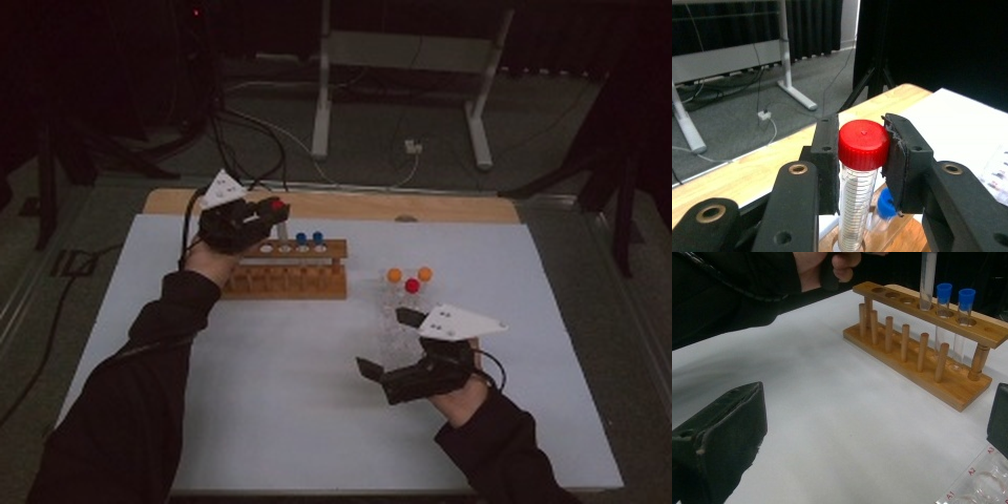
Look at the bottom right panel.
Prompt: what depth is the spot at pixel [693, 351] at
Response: Roughly 0.440 meters from the viewpoint.

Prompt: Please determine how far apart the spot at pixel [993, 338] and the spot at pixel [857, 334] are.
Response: About 0.216 meters apart.

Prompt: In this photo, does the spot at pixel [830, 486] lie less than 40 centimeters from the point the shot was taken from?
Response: Yes

